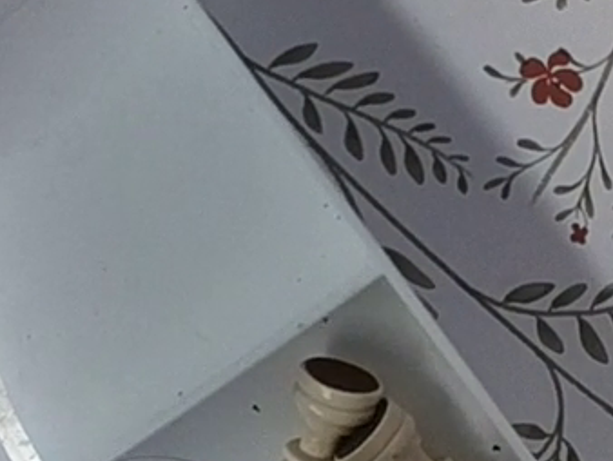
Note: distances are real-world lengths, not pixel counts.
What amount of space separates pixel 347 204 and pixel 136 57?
5.6cm

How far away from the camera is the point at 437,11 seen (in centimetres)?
12.2

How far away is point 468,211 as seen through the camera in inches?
4.74

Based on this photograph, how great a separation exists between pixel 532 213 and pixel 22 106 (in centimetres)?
11.5

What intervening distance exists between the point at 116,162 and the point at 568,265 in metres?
0.097

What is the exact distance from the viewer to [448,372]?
0.391 ft

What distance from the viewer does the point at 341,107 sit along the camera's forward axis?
0.406 feet

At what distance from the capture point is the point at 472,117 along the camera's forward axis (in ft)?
0.397

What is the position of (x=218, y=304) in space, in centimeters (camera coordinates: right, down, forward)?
(-1.8, 1.5, 12.4)

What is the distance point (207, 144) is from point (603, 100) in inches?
3.29

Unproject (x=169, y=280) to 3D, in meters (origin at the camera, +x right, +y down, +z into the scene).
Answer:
(-0.028, 0.010, 0.125)

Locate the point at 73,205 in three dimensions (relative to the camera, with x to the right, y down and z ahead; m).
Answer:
(-0.051, -0.005, 0.129)

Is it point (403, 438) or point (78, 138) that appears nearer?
point (403, 438)

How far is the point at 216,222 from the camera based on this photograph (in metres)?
0.125

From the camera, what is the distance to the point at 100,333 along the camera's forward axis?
12.7cm

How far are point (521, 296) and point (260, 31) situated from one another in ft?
0.252

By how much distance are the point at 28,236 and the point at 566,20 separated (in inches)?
5.01

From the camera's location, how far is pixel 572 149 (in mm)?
118

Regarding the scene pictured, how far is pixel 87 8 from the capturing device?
13.0cm

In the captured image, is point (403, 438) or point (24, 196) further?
point (24, 196)
